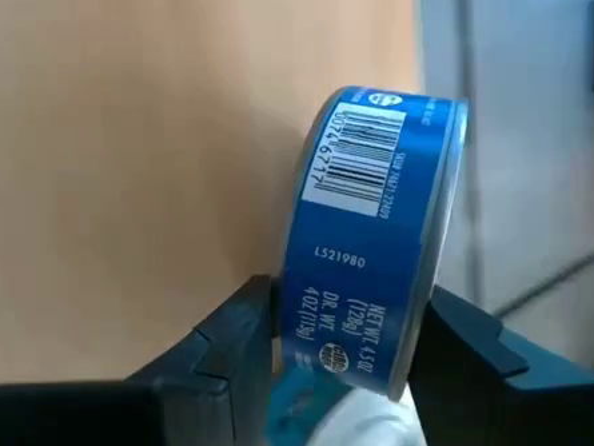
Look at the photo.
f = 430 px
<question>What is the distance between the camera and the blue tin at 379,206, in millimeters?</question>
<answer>The blue tin at 379,206 sits about 82 millimeters away.</answer>
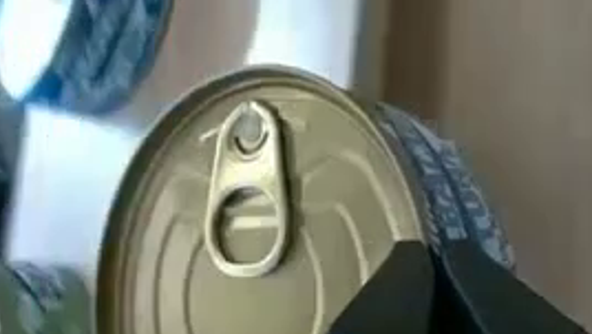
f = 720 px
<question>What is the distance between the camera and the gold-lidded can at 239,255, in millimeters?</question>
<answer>The gold-lidded can at 239,255 sits about 138 millimeters away.</answer>
